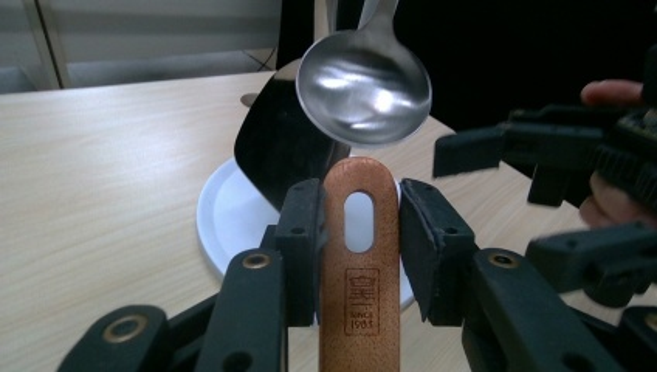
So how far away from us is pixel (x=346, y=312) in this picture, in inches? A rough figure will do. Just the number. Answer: 4
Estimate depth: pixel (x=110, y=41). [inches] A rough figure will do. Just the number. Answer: 49
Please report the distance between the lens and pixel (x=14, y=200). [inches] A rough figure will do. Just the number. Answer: 10
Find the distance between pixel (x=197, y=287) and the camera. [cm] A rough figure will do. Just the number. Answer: 23
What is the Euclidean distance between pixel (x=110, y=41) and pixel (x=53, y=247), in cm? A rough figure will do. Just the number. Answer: 133
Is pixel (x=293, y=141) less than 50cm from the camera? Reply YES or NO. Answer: YES
